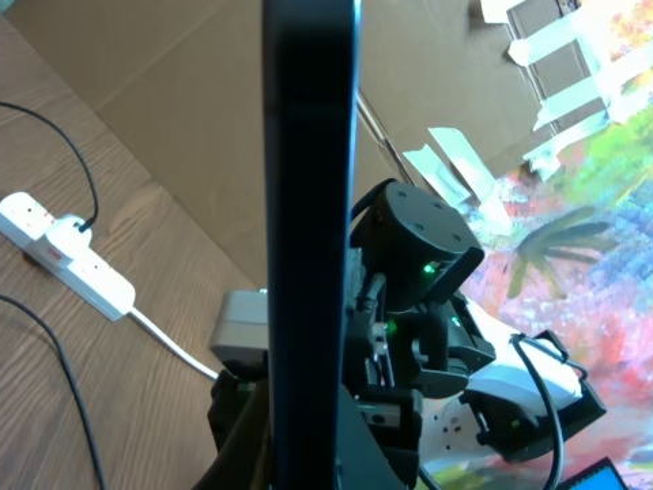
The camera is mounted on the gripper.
the phone located at (310, 204) z distance from camera: 0.05 m
Distance (the surface at (106, 142), the phone located at (310, 204)): 0.90 m
farther object (the surface at (631, 425) | the surface at (516, 227)): the surface at (631, 425)
farthest of the surface at (498, 298) and the surface at (106, 142): the surface at (498, 298)
the surface at (559, 338) to the surface at (582, 410) dist: 0.86 m
